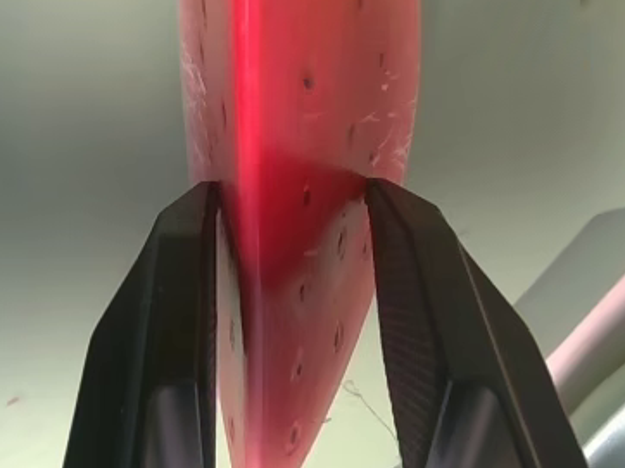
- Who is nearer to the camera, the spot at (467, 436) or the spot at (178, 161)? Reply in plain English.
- In the depth comparison of the spot at (467, 436) and the spot at (178, 161), the closer one is the spot at (467, 436).
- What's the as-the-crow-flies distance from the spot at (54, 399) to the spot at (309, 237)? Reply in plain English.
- The spot at (54, 399) and the spot at (309, 237) are 8.8 cm apart.
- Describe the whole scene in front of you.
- My two dark gripper fingers are on either side of a glossy red, tapering piece with dark seed-like marks, which looks like a watermelon wedge. Behind it is a plain, pale surface. At the lower right, part of a blurry grey, pink and silvery shape comes into view.
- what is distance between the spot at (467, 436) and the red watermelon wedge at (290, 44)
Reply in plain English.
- The vector from the spot at (467, 436) to the red watermelon wedge at (290, 44) has a length of 5.3 cm.
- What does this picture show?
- It shows a shiny red wedge with watermelon-like seed marks between my two dark gripper fingers, over a pale surface.
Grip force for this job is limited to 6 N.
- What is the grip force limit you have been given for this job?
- 6 N
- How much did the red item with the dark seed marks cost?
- I can't tell from the photo.
